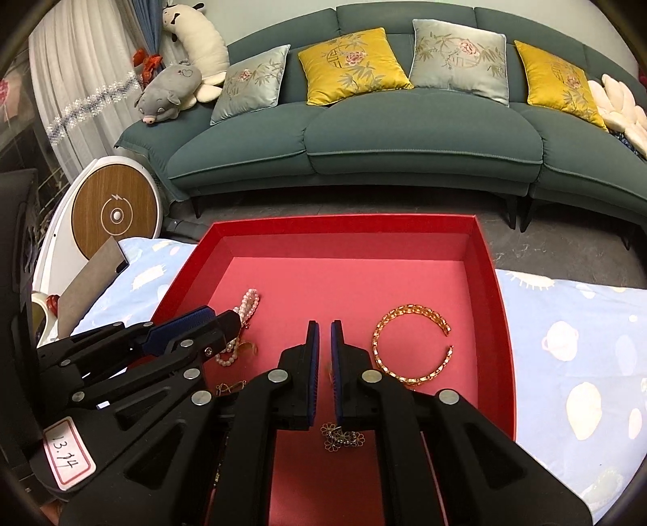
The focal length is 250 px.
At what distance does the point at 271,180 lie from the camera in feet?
2.71

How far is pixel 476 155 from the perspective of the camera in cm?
51.1

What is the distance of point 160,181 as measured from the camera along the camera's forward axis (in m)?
0.98

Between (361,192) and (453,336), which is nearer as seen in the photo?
(453,336)

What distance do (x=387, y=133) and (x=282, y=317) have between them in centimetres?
57.9

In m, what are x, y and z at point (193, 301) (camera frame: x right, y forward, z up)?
(-0.120, 0.205, -0.036)

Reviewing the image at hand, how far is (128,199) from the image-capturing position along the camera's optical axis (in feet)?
2.67

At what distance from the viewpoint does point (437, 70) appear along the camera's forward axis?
2.207 feet

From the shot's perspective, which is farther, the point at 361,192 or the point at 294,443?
the point at 361,192

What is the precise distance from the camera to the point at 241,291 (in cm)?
22.7

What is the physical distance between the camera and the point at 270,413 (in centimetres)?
6.5

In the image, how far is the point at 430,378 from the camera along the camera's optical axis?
0.440 feet

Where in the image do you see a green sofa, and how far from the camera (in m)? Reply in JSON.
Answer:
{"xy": [404, 134], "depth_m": 0.563}

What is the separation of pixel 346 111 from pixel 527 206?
68.7 centimetres

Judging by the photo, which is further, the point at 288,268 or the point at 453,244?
the point at 288,268

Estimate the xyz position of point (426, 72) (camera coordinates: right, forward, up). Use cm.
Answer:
(40.4, 70.8, 75.2)

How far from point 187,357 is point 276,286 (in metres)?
0.13

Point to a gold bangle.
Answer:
(413, 344)

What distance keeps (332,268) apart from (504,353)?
158mm
